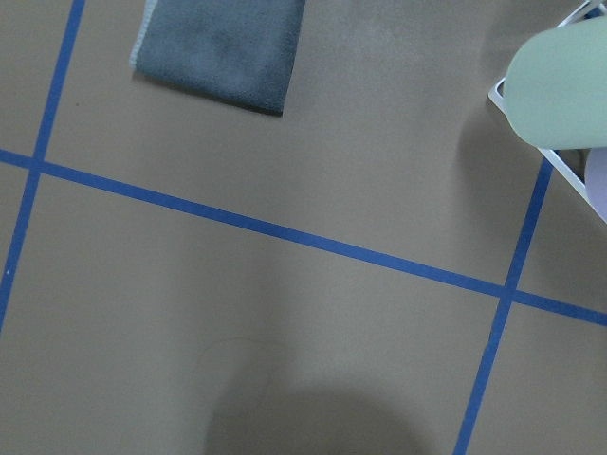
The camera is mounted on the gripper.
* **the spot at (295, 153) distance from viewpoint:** 35 centimeters
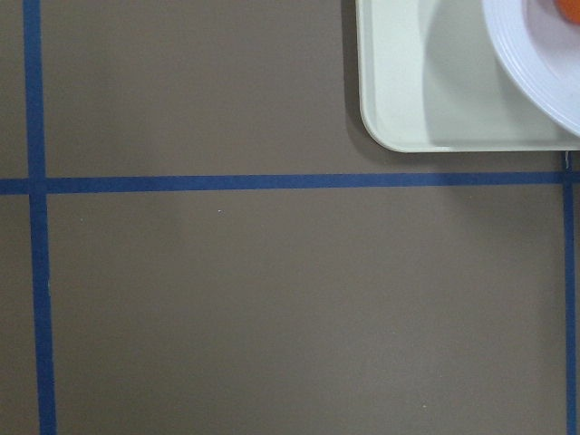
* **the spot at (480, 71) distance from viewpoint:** 33 centimeters
